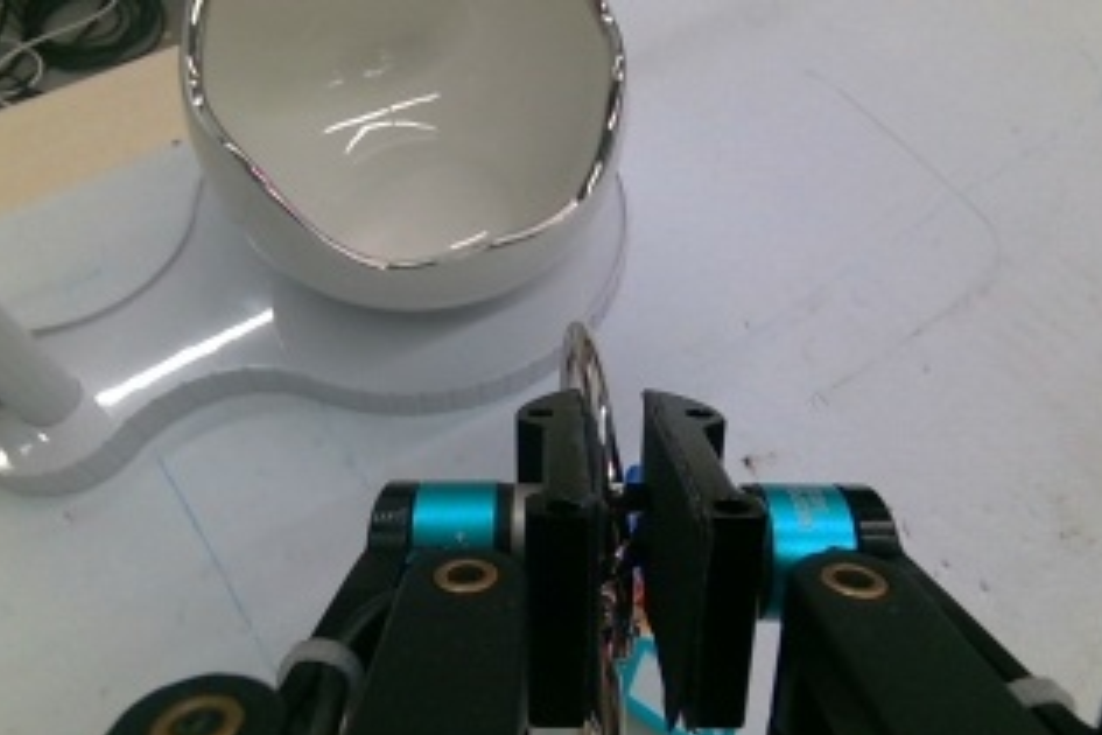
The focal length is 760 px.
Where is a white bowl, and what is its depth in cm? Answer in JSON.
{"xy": [407, 120], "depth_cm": 28.3}
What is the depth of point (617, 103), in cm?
22.6
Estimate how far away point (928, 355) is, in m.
0.30
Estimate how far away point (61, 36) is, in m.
1.21
